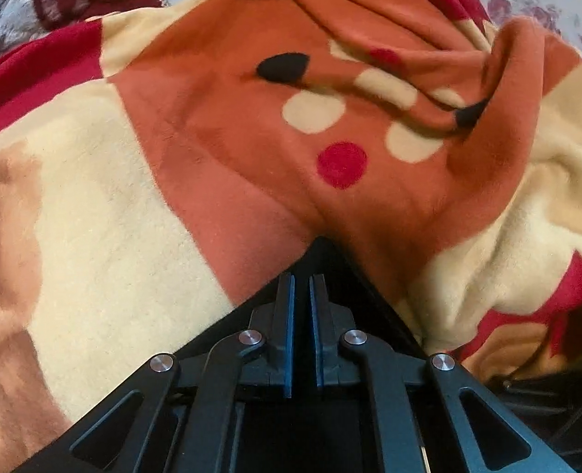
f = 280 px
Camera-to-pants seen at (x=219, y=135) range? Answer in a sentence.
The range from the camera to the pants seen at (x=219, y=135) is 6.1 in.
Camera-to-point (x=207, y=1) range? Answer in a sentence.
The range from the camera to point (x=207, y=1) is 5.4 in.
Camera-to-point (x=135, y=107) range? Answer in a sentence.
The range from the camera to point (x=135, y=107) is 5.0 in.
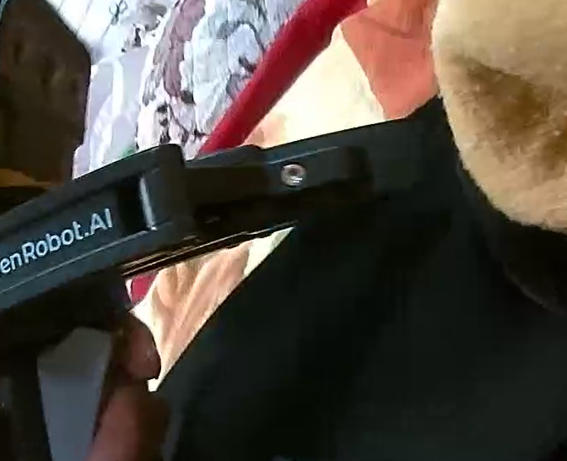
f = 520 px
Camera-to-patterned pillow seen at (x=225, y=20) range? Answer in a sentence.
The range from the camera to the patterned pillow seen at (x=225, y=20) is 19.9 in.
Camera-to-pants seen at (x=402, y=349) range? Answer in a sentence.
The range from the camera to the pants seen at (x=402, y=349) is 4.9 in.
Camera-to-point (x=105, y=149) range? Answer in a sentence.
The range from the camera to point (x=105, y=149) is 36.9 in.
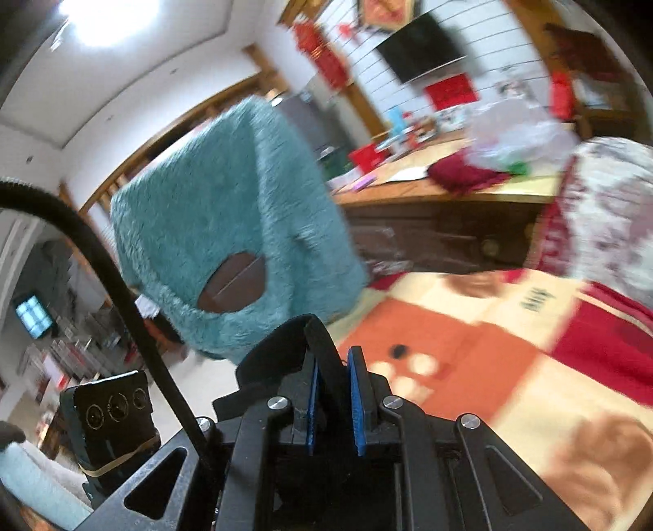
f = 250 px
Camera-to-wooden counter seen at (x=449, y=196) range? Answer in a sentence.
The range from the camera to the wooden counter seen at (x=449, y=196) is 26.4 in.
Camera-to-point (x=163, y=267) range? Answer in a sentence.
The range from the camera to point (x=163, y=267) is 16.3 in.
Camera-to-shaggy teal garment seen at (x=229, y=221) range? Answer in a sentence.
The range from the camera to the shaggy teal garment seen at (x=229, y=221) is 19.3 in.
